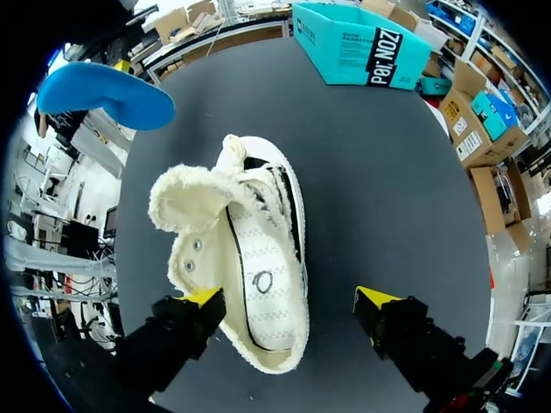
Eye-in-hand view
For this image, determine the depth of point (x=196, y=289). Estimated at 0.127 metres.
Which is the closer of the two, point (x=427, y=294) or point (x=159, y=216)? Point (x=159, y=216), I think.
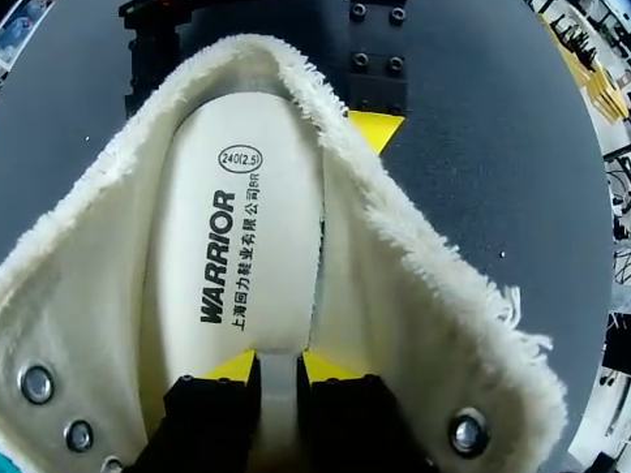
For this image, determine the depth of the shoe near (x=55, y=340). Estimated at 0.039 metres.
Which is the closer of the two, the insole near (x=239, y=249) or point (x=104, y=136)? The insole near (x=239, y=249), I think.
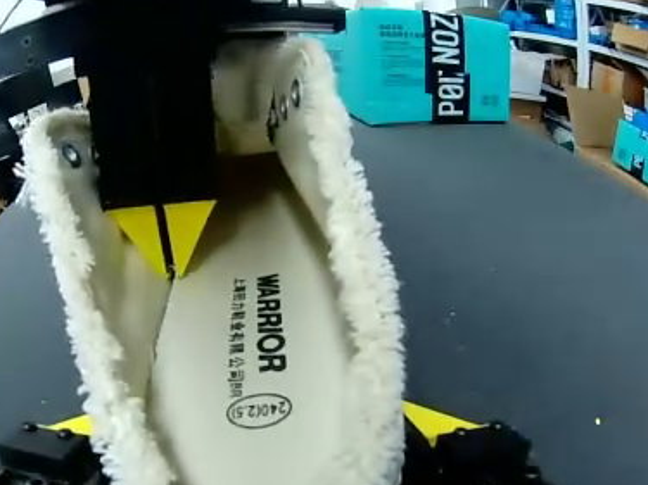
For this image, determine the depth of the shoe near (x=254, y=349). Estimated at 0.105 metres.
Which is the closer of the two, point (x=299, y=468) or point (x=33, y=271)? Point (x=299, y=468), I think.
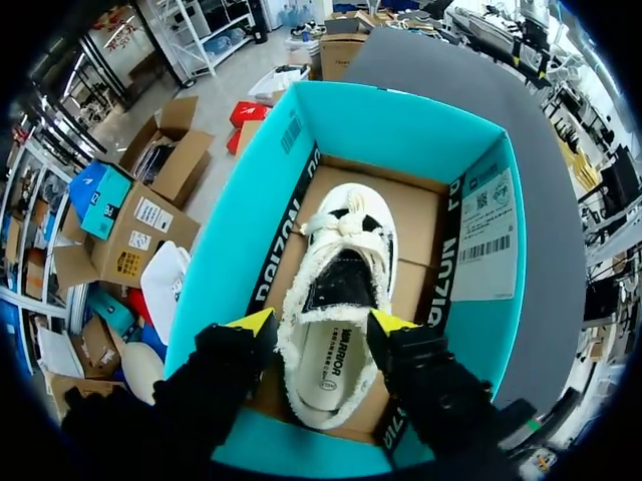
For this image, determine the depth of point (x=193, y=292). Estimated at 0.118 metres.
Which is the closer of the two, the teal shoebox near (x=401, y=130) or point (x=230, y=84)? The teal shoebox near (x=401, y=130), I think.
